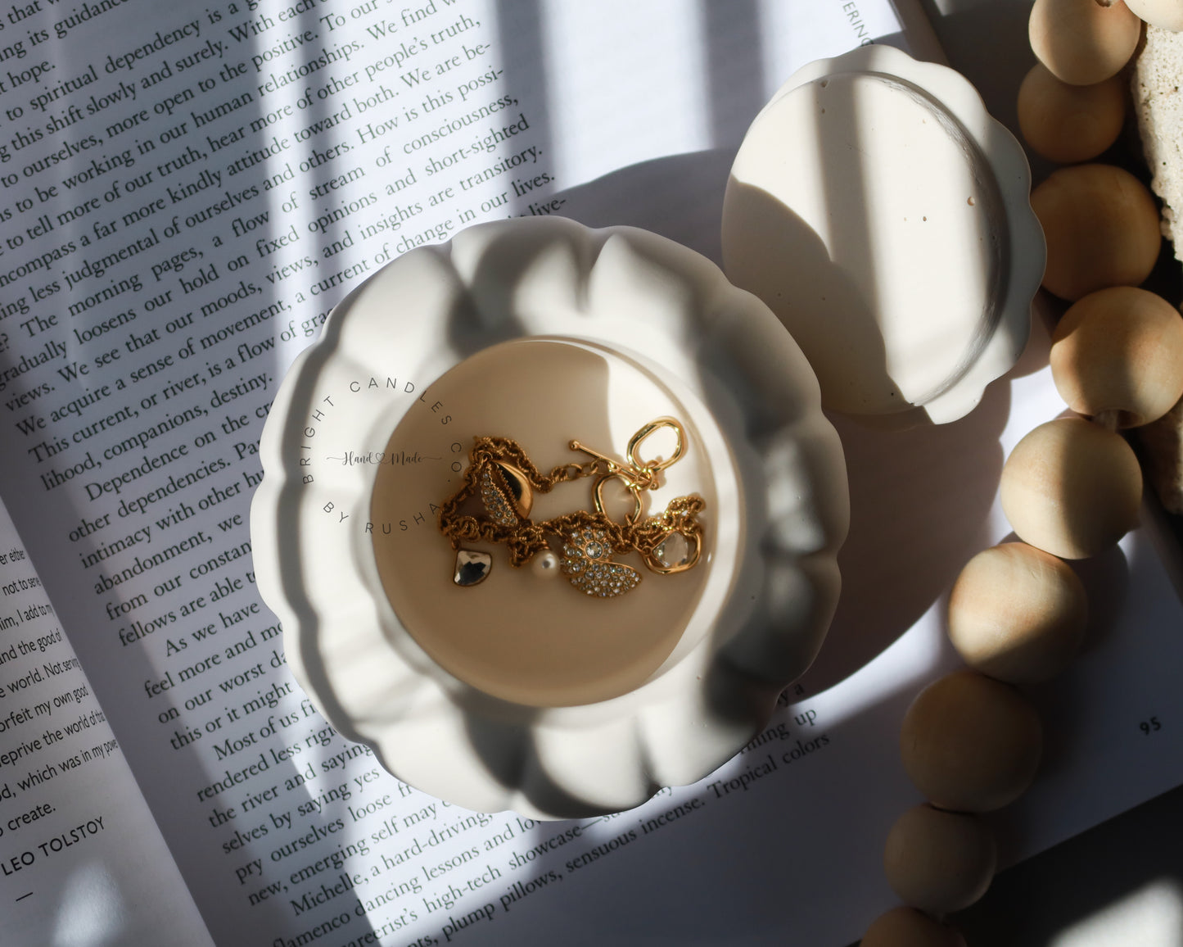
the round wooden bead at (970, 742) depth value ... 0.182 meters
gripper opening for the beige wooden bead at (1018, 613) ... 0.021 meters
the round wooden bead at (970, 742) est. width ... 0.021 meters
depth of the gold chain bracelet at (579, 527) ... 0.186 meters
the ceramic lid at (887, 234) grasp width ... 0.056 meters
